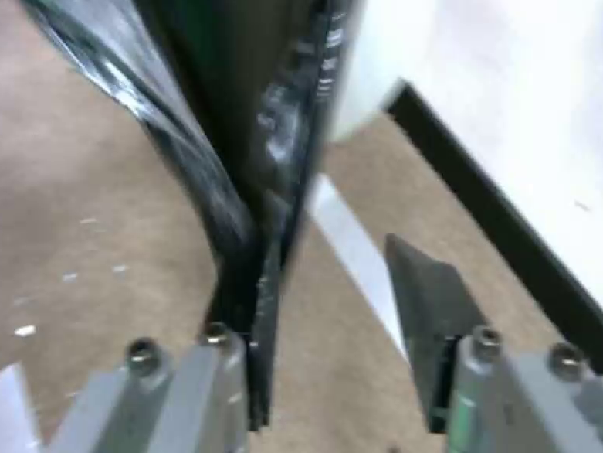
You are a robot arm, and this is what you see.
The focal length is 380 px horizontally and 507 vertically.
Operator: How far off is pixel (442,62) from whoever took this picture? I need it in mm.
Robot: 535 mm.
Operator: Estimate the distance between the camera and pixel (443,181). I need it in mm.
Robot: 542 mm.
Operator: Give the depth of pixel (425,161) relative to the camera. I need it in mm.
Robot: 548 mm.
Operator: Compute the depth of pixel (411,149) in camera coordinates. I need it in mm.
Robot: 553 mm.
Operator: Give me the depth of pixel (455,154). I need it in mm.
Robot: 538 mm.
Operator: How far off is pixel (435,93) from whoever took this picture? I need it in mm.
Robot: 546 mm.
